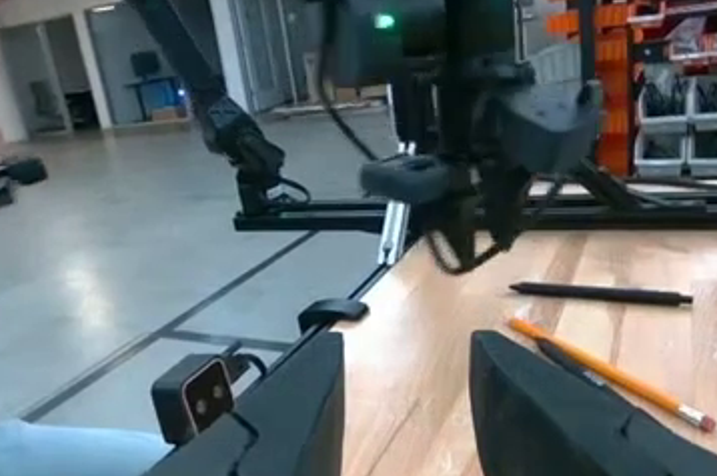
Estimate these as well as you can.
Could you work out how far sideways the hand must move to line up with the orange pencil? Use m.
The left/right displacement of the orange pencil relative to the tool tip is 0.176 m right.
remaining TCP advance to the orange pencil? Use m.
The fingertips would draw level with the orange pencil after a forward move of 0.241 m.
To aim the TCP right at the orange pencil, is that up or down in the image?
In the wrist camera image, pointing straight at the orange pencil requires the gripper to move down.
